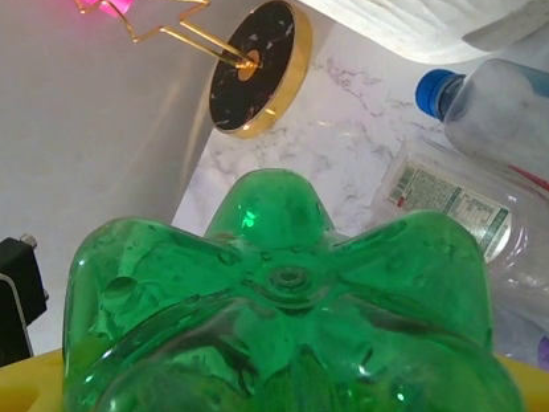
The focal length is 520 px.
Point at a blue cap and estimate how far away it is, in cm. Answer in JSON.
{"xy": [435, 81], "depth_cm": 32.0}
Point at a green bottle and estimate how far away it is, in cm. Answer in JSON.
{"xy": [224, 310], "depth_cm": 6.3}
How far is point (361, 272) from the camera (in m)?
0.071
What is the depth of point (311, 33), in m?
0.515
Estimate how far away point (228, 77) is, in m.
0.585
